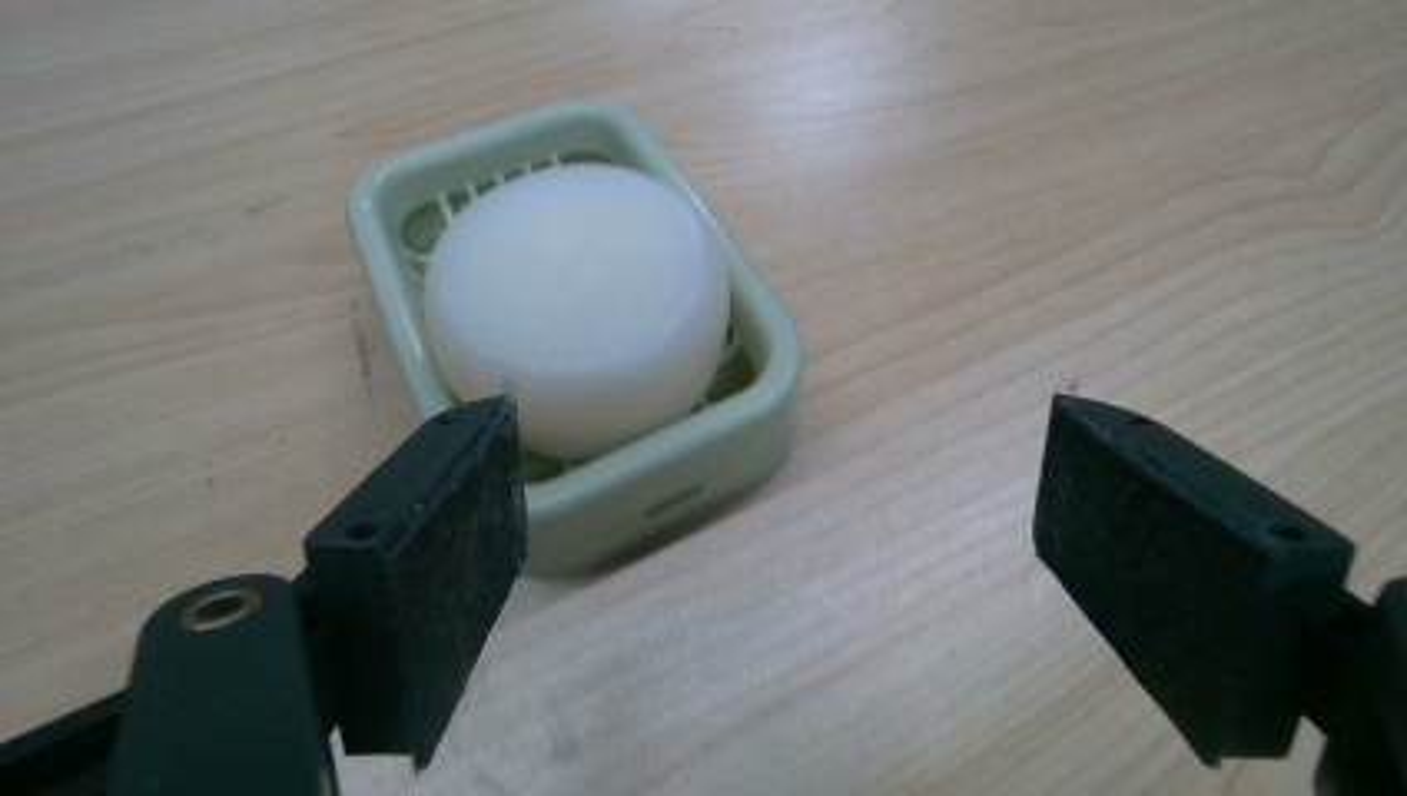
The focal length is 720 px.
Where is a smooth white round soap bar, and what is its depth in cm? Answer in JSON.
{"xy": [579, 270], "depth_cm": 15.0}
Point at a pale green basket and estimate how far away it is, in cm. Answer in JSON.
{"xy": [608, 502], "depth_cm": 15.1}
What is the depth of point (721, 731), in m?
0.15
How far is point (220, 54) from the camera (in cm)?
27.7
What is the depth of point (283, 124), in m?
0.26
